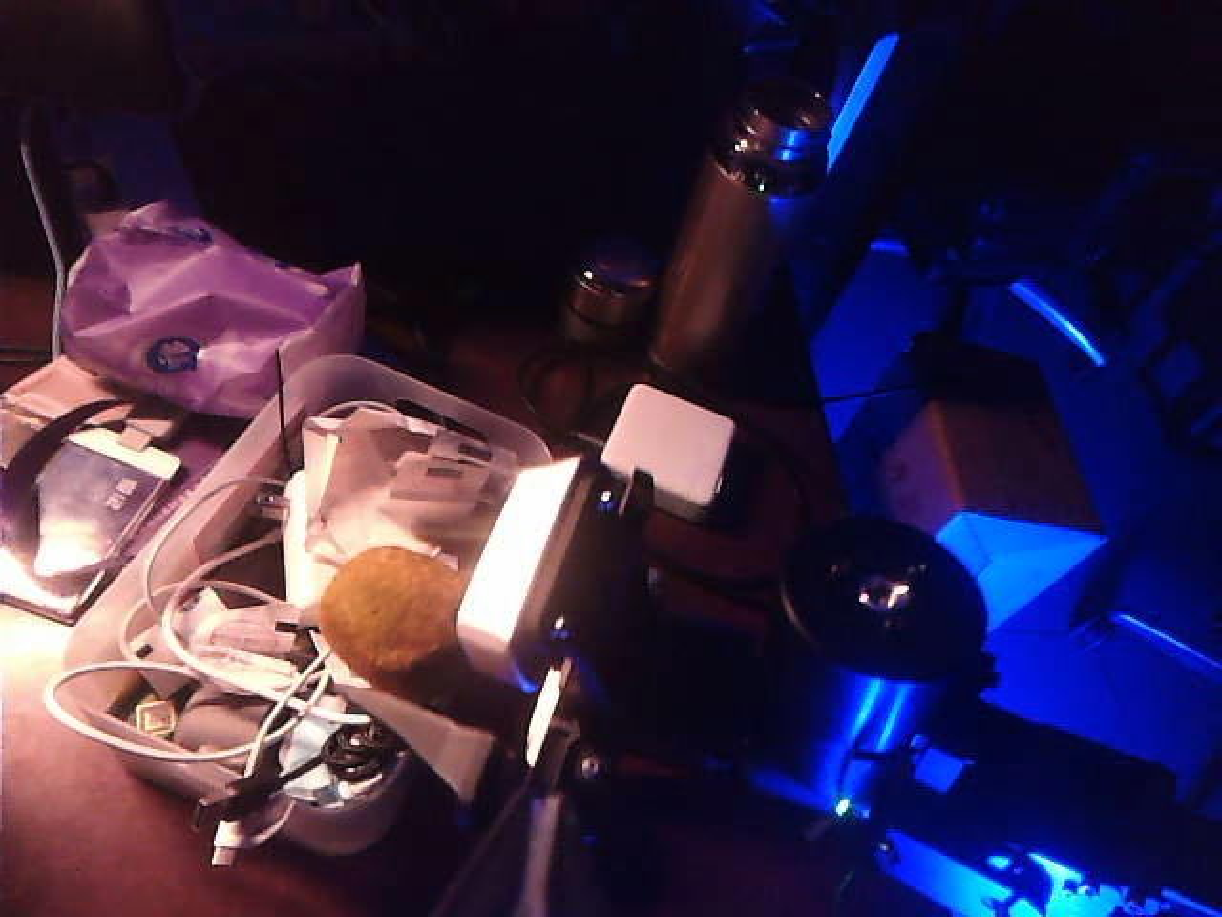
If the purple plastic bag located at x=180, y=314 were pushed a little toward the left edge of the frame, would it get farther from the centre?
Yes

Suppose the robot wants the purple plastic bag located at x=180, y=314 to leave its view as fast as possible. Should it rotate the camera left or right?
Right

